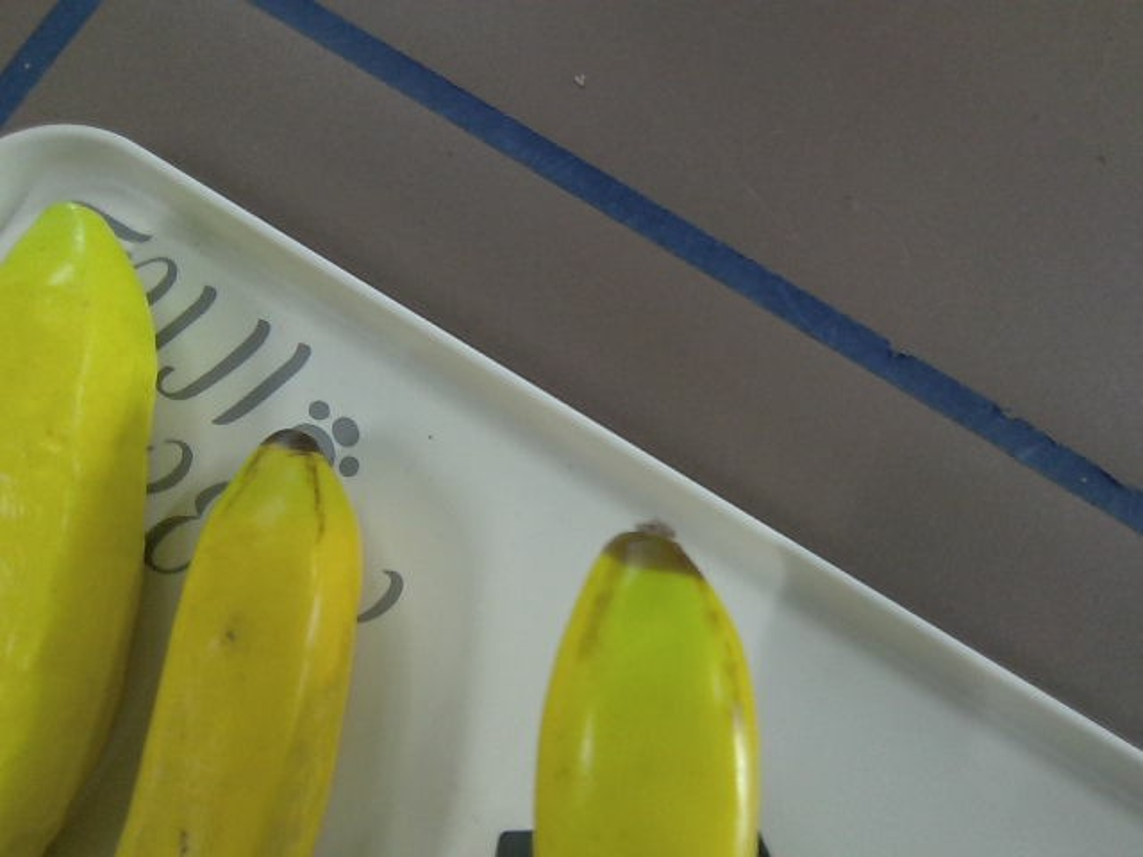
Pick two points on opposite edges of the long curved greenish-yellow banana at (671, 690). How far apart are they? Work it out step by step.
Real size ≈ 3.2 cm
Edge pixels: (549, 690), (750, 690)
Size in pixels = 750 - 549 = 201 px
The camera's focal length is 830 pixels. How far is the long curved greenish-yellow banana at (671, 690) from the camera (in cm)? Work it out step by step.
Depth = focal length * real size / size in pixels = 830 * 3.2 / 201 = 13.2 cm
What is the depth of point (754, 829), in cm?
12.8
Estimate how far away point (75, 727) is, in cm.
17.3
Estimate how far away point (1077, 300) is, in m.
0.22
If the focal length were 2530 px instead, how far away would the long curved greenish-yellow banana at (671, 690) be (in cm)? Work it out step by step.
Depth = focal length * real size / size in pixels = 2530 * 3.2 / 201 = 40.3 cm
